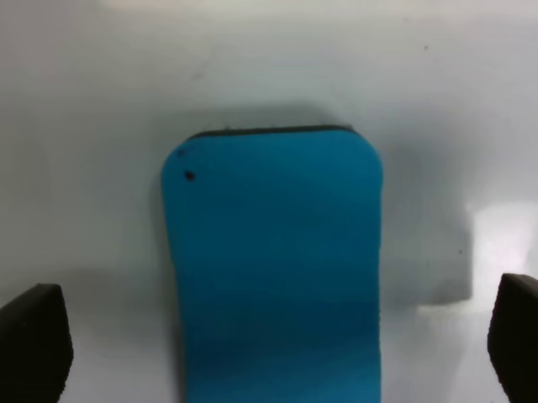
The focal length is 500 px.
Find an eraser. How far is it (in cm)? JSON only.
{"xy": [274, 268], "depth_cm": 13.0}
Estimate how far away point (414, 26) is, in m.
0.12
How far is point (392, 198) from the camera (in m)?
0.14
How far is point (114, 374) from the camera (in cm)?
14.5
